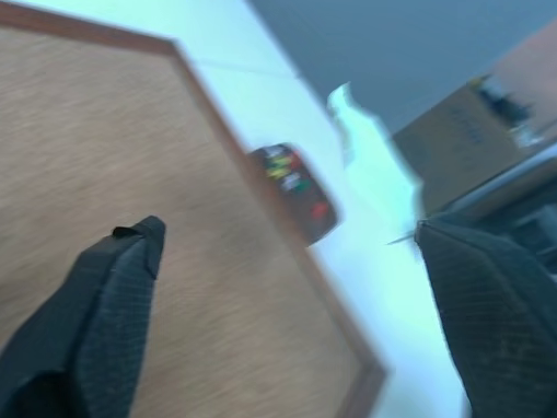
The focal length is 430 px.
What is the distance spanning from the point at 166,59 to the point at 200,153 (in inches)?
3.66

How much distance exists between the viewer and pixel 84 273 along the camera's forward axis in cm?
7.2

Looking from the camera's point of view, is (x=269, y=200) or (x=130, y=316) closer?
(x=130, y=316)

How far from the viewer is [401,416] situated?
300 millimetres

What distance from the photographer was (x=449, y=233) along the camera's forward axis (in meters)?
0.093

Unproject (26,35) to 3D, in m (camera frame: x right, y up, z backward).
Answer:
(-0.135, 0.093, -0.220)

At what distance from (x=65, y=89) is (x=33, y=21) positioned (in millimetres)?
49

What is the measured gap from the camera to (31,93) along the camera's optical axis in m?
0.200

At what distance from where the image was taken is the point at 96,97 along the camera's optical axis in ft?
0.772

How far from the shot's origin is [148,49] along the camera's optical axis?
30.9cm

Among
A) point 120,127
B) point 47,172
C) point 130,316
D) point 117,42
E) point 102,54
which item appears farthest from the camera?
point 117,42

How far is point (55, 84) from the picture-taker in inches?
8.52

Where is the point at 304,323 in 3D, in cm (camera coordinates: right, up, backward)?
(1.6, -7.0, -26.7)

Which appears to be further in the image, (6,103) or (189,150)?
(189,150)

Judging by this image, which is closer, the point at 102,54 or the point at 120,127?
the point at 120,127

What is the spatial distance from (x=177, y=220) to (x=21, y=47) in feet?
0.396

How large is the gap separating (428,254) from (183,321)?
0.421ft

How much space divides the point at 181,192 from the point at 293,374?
0.118 meters

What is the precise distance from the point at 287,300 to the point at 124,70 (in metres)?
0.180

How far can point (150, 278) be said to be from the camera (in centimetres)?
9.5

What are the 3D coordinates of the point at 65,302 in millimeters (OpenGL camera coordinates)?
(-33, -15, -65)

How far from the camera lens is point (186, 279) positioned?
212mm

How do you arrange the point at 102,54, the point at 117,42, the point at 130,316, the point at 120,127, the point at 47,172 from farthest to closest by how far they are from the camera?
the point at 117,42 → the point at 102,54 → the point at 120,127 → the point at 47,172 → the point at 130,316
